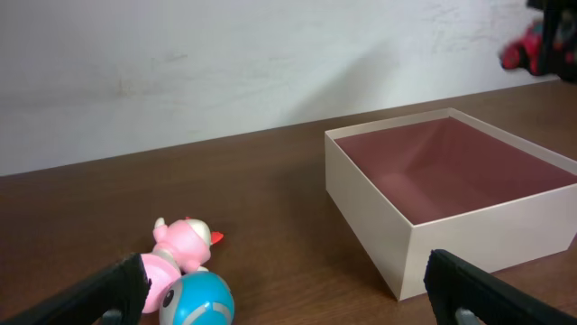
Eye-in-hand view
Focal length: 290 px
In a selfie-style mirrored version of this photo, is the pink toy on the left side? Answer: no
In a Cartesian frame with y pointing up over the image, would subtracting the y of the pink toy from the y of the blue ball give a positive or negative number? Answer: negative
